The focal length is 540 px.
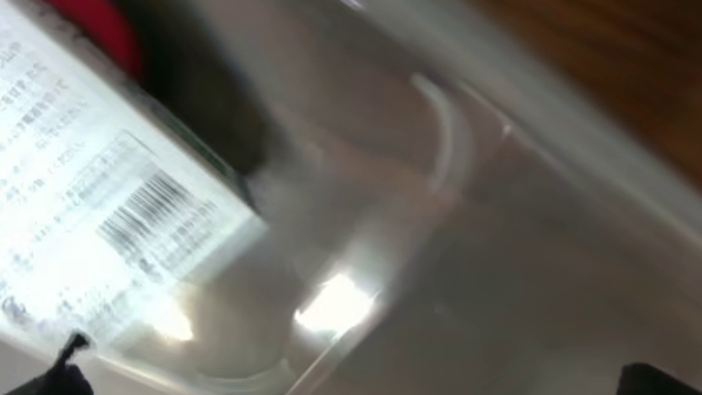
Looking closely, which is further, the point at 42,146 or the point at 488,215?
the point at 488,215

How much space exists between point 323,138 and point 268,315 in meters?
0.072

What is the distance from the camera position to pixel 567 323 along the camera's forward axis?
20.9 cm

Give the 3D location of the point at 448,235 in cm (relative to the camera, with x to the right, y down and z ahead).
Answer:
(3.4, 1.3, 18.8)

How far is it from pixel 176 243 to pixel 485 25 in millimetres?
107

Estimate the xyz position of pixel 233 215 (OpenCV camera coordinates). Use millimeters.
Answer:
(-32, 5, 149)

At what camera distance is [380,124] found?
0.552 feet

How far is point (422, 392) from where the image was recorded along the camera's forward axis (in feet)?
0.726

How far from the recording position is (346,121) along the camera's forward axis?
167 millimetres

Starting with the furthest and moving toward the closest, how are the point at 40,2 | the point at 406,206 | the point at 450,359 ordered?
the point at 450,359
the point at 406,206
the point at 40,2

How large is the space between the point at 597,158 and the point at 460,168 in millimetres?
46

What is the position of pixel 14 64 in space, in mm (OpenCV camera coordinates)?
(-77, -30, 123)

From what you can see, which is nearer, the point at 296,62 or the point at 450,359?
the point at 296,62

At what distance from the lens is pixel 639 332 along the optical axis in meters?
0.214

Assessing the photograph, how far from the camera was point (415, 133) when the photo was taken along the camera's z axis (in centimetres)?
17.0

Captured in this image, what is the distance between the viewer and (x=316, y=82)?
16.1 cm

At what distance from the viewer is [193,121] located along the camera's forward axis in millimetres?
164

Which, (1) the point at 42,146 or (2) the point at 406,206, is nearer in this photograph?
(1) the point at 42,146

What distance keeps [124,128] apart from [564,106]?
12.8 centimetres

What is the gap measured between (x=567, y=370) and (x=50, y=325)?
0.624 feet

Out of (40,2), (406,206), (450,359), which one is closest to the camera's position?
(40,2)

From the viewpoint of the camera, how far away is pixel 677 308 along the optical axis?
20.9 cm

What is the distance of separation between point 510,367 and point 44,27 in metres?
0.197
